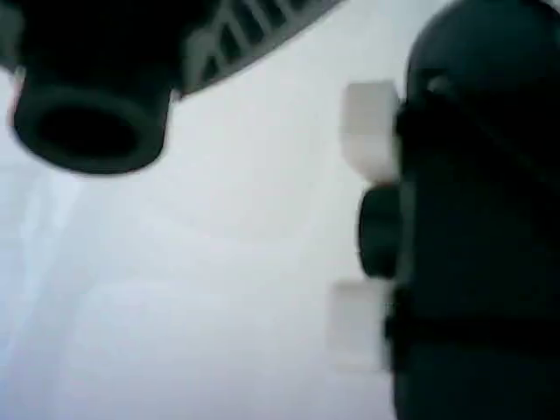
**The surface at (324, 277) — depth? [centimeters]**
About 26.0 centimeters.

**Can you tell if the surface at (299, 60) is more than 40 centimeters away from the camera?**
No.

**how far away is the surface at (332, 276) from the camera in this shot
[centimeters]**
About 26.0 centimeters.

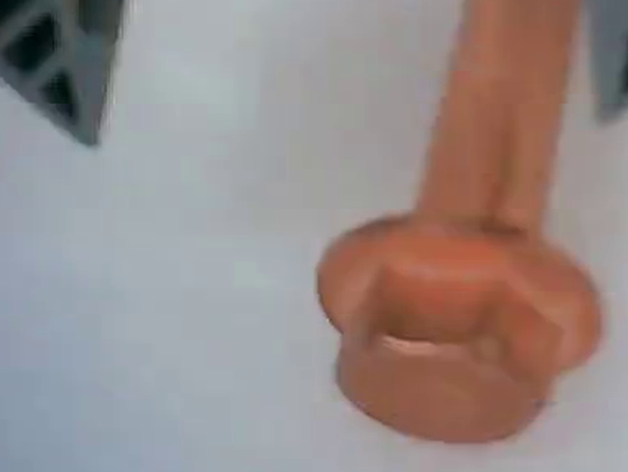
**The surface at (258, 96) — depth? [centimeters]**
About 11.8 centimeters.

**Can you tell if the surface at (290, 168) is more than 5 centimeters away from the camera?**
Yes.

**how far away is the surface at (607, 150) from the camera in this shot
[centimeters]**
About 12.6 centimeters.

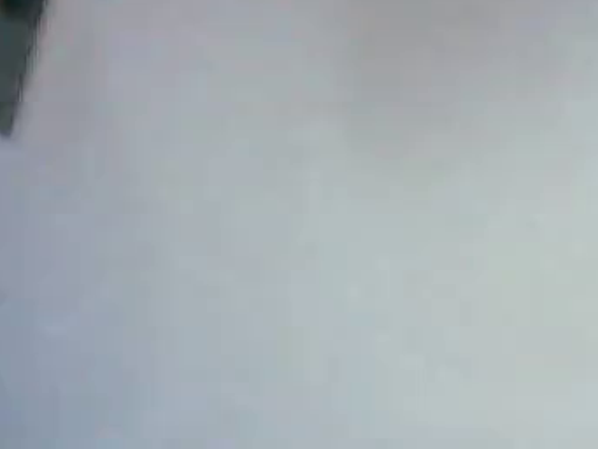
**The surface at (116, 202) — depth? [centimeters]**
About 18.1 centimeters.

**Can you tell if the white foam sheet located at (404, 411) is more than 30 centimeters away from the camera?**
No.

**how far away is the surface at (374, 0) from the camera in this shot
[centimeters]**
About 19.0 centimeters.

